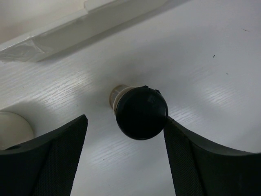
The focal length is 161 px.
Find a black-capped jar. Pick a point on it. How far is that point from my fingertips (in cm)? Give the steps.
Where the fingertips would meet: at (123, 117), depth ≈ 14.9 cm
Black-capped jar: at (141, 112), depth ≈ 11.8 cm
Ahead = object depth − fingertip depth = 11.8 − 14.9 = -3.1 cm
Right of the fingertips ≈ 1.4 cm
Down from the fingertips ≈ -0.7 cm
Total distance = √(ahead² + right² + down²) = √((-3.1)² + 1.4² + (-0.7)²) = 3.5 cm
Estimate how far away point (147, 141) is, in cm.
23.4
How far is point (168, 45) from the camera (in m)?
0.224
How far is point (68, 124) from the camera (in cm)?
11.8
